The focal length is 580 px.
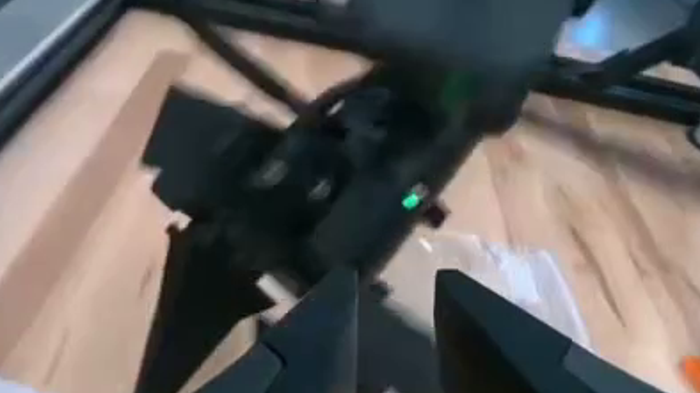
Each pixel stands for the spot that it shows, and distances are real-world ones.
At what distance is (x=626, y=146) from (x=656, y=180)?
0.181ft

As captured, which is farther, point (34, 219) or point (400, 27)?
point (34, 219)

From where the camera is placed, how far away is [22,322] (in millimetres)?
298

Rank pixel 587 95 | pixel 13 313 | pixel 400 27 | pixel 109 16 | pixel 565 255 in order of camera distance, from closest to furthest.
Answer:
pixel 400 27, pixel 13 313, pixel 565 255, pixel 109 16, pixel 587 95

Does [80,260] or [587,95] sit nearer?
[80,260]

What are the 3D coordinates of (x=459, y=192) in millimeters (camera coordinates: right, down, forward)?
(89, -3, 468)

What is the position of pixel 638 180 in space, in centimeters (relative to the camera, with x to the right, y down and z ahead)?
(27.5, -1.5, 54.6)

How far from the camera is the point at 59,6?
2227 millimetres

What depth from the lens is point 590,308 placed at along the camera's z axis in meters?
0.396

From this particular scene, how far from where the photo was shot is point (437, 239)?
1.373 feet

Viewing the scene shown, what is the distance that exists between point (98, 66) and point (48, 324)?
0.279 metres

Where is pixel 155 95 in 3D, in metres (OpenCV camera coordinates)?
(-0.165, -0.086, 0.486)

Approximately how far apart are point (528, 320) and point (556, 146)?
51.7 centimetres

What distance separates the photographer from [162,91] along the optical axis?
493 mm

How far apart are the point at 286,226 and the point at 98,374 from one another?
0.497ft

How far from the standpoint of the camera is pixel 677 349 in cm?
38.3

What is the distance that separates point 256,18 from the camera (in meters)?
0.615

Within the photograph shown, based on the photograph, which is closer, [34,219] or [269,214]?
[269,214]

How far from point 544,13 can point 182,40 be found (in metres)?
0.476

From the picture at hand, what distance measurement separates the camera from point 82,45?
502 millimetres

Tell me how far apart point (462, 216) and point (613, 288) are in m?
0.120

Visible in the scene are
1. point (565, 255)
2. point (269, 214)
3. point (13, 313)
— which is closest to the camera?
point (269, 214)

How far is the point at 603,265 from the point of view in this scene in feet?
1.423
